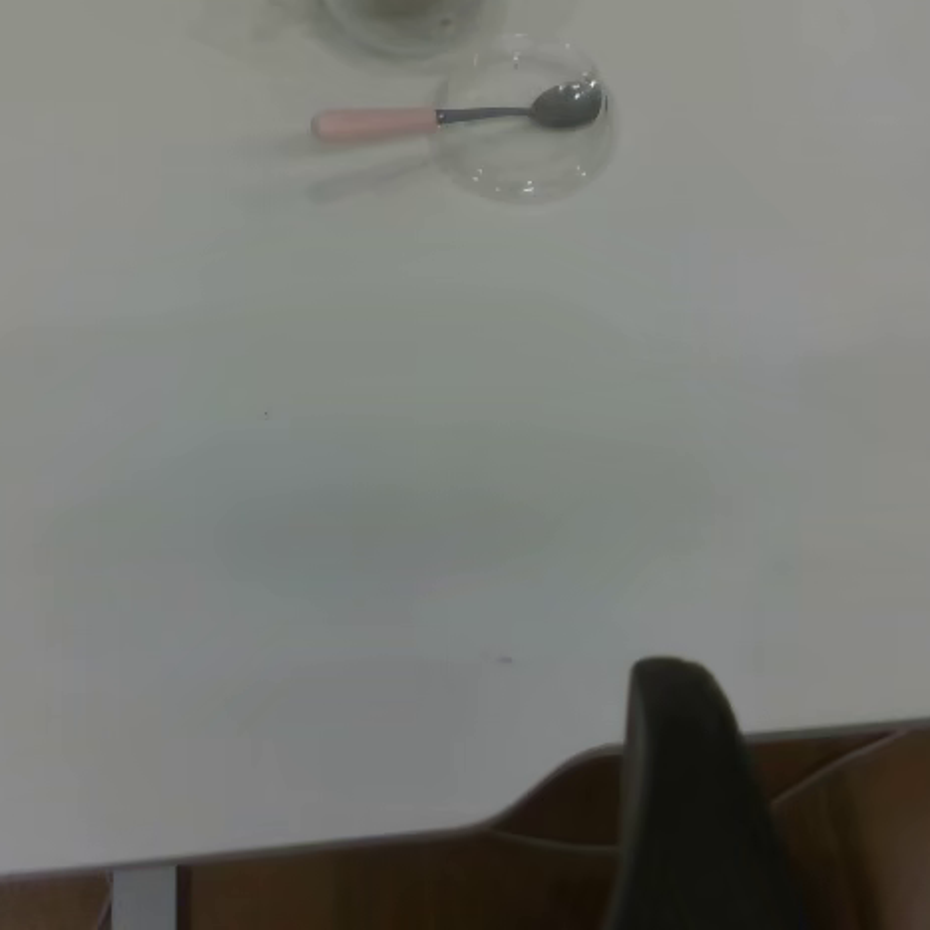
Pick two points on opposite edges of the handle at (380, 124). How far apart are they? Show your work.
Actual size ≈ 5.9 cm
Endpoints: (311, 127), (437, 123)
Apparent size = √((437 − 311)² + (127 − 123)²) = 126 px
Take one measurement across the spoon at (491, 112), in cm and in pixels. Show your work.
Actual size ≈ 13.9 cm
Endpoints: (313, 131), (605, 101)
Apparent size = √((605 − 313)² + (131 − 101)²) = 294 px
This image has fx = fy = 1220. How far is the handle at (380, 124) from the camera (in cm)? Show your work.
Distance = focal length × actual size / apparent size = 1220 × 5.9 / 126 = 57.1 cm
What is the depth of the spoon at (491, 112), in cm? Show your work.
Distance = focal length × actual size / apparent size = 1220 × 13.9 / 294 = 57.7 cm
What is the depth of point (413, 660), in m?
0.48
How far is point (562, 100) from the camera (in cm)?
58.6
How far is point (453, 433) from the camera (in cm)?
51.7
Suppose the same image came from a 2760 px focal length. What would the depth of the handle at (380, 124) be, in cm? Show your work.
Distance = focal length × actual size / apparent size = 2760 × 5.9 / 126 = 129.2 cm
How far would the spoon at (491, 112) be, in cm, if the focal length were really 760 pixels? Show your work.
Distance = focal length × actual size / apparent size = 760 × 13.9 / 294 = 35.9 cm
